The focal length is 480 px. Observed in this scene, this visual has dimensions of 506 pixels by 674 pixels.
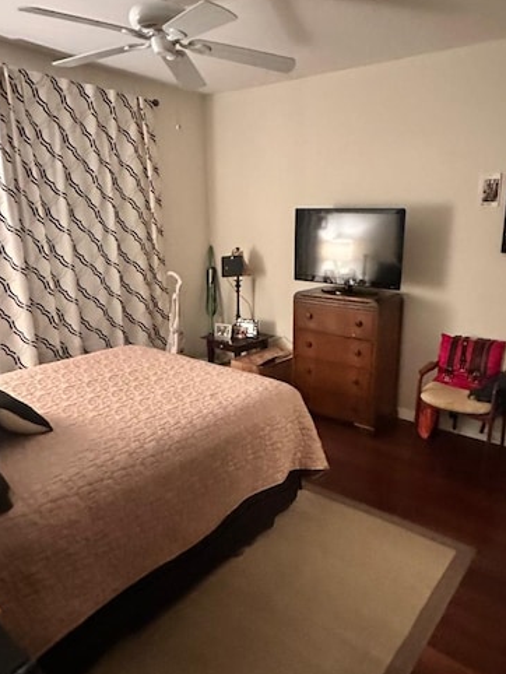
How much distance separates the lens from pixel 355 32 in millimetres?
2674

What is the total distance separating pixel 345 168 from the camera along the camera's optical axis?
138 inches

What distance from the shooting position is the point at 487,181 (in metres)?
2.89

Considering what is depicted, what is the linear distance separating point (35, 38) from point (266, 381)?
8.45ft

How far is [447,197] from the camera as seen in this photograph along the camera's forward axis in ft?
10.1

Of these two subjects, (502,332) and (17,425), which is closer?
(17,425)

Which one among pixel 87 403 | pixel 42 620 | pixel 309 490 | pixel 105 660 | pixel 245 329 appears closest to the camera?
pixel 42 620

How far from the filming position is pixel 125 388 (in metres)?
2.46

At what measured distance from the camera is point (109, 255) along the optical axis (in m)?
3.76

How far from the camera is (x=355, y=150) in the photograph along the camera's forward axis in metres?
3.44

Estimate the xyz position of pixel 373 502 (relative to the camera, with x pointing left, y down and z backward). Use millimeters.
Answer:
(-671, 905, -2543)

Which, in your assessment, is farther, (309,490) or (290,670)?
(309,490)

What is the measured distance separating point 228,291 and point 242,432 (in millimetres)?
2666

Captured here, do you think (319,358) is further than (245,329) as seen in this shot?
No

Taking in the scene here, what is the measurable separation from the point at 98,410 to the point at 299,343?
5.85ft

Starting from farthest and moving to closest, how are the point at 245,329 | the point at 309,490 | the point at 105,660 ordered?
the point at 245,329, the point at 309,490, the point at 105,660

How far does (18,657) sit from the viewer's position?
1.08m

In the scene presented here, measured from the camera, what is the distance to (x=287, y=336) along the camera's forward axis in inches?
166

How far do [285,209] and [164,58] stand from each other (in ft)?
5.99

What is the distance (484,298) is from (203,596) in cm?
243

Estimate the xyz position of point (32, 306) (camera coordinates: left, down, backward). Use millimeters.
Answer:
(1459, -200, -3393)

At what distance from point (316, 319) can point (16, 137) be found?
227 cm

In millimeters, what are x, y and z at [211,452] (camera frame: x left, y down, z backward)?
(153, 463, -1933)
